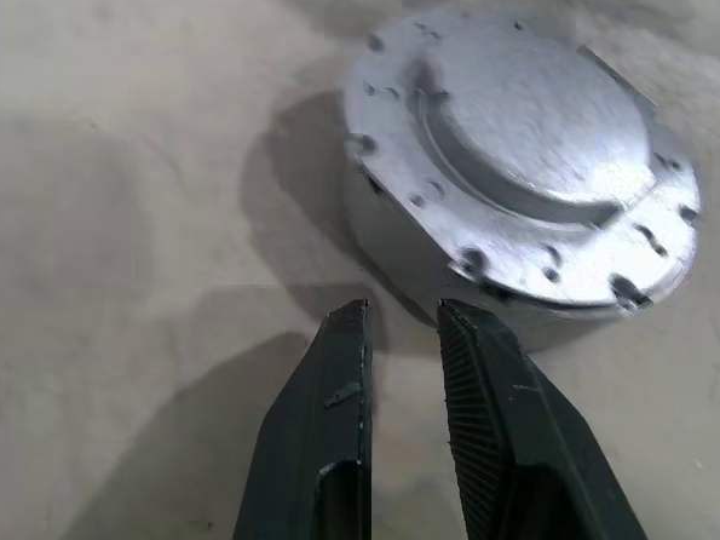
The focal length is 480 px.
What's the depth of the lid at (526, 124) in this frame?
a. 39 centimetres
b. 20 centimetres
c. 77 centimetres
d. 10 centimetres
d
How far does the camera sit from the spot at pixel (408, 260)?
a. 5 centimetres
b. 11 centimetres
b
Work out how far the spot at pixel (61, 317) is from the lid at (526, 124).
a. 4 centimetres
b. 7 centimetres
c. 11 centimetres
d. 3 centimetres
c
